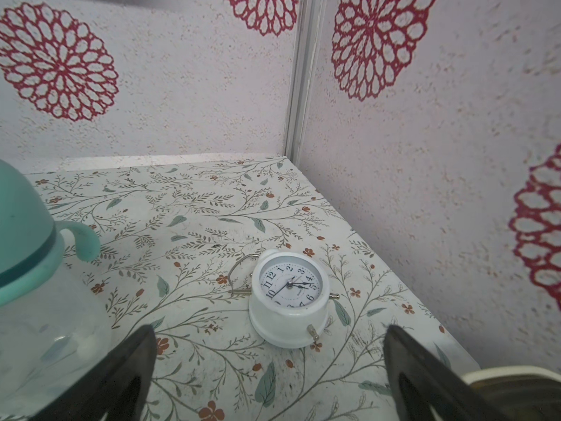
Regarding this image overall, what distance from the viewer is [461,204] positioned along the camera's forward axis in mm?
287

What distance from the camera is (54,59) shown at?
1.295 ft

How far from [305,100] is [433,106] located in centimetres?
32.0

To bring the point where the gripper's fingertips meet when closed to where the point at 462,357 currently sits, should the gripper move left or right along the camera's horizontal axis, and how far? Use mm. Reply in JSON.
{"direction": "right", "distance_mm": 192}

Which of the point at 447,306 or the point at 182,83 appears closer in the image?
the point at 447,306

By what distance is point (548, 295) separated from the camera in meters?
0.229

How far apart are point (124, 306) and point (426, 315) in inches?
13.56

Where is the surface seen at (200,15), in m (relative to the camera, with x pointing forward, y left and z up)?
(0.442, 0.156, 0.352)

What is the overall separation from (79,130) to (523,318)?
734mm

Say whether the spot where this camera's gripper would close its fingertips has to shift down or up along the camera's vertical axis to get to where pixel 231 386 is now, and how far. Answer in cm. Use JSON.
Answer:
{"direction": "down", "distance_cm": 9.6}

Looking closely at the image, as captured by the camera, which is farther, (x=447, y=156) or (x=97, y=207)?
(x=97, y=207)

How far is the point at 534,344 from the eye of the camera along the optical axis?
0.795ft

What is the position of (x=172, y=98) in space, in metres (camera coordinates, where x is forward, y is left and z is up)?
(0.497, 0.235, 0.227)

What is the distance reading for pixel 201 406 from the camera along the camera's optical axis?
194mm

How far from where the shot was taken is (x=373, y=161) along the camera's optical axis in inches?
15.73

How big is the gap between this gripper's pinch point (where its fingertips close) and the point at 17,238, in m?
0.144

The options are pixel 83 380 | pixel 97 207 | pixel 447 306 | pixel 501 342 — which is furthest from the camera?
pixel 97 207

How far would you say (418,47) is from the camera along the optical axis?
1.012 ft

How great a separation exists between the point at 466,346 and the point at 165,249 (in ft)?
1.311

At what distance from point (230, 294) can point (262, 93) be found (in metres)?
0.454

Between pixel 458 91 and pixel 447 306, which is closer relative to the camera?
pixel 458 91

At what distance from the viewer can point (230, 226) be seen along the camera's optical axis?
374 millimetres

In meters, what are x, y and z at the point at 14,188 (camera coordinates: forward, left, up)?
(0.122, 0.146, 0.011)

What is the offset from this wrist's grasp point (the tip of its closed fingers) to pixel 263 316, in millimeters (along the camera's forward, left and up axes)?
(133, 13, -47)

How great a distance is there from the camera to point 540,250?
23.0 cm

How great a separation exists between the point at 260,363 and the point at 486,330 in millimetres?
258

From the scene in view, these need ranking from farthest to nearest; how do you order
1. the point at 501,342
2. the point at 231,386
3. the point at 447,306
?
1. the point at 447,306
2. the point at 501,342
3. the point at 231,386
